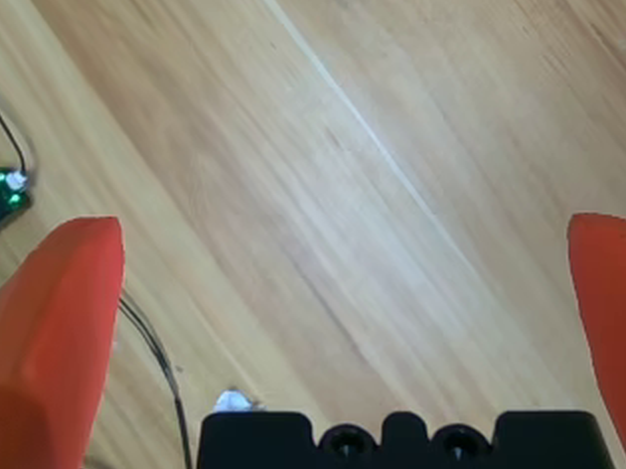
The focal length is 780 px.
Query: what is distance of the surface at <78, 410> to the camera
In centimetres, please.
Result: 11.6 cm
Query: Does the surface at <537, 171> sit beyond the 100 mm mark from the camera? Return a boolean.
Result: true
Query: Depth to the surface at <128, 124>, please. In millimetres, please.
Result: 354 mm
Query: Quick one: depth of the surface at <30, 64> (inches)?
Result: 14.3 in
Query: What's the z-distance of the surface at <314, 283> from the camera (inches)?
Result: 13.5 in
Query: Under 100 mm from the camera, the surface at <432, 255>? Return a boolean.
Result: false
